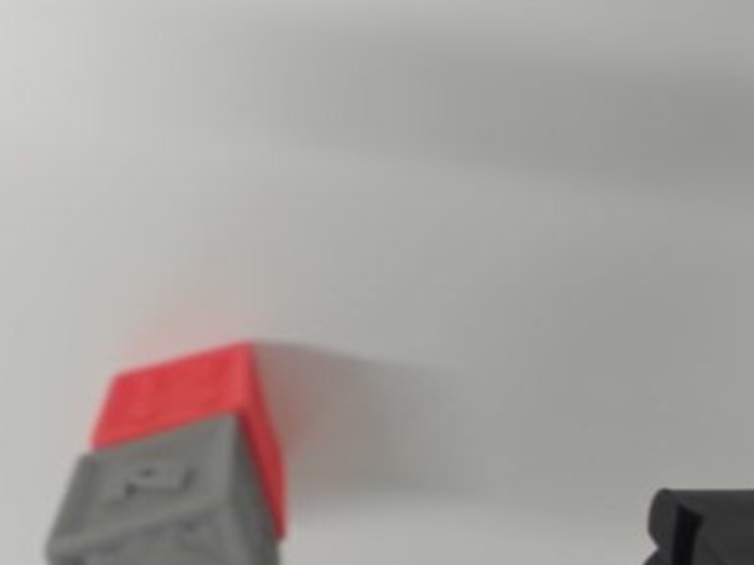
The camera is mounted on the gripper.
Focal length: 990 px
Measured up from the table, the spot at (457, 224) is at 0.0cm.
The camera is 34.9cm above the table.
